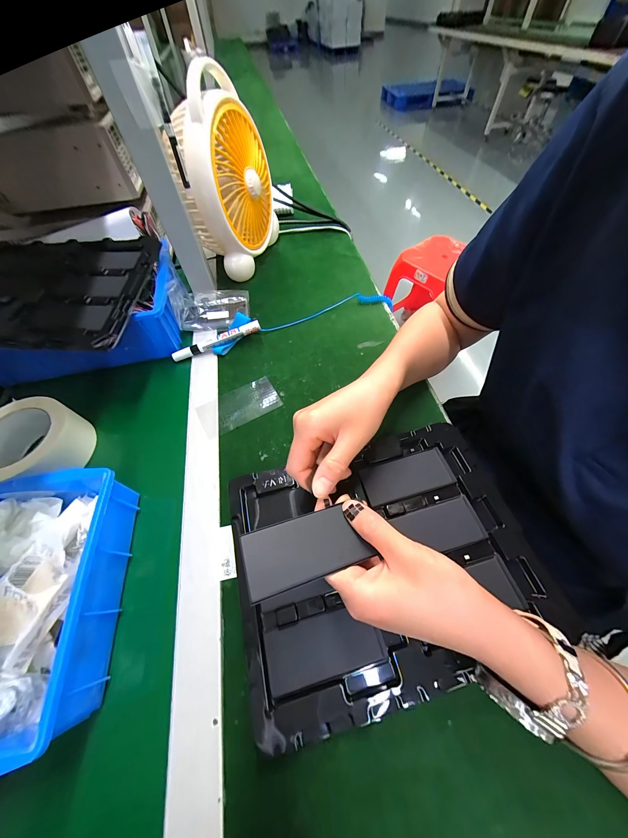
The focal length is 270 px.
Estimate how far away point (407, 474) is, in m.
0.299
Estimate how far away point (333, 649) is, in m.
0.227
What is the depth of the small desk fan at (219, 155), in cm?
46.8
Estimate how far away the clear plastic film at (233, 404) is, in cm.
37.4
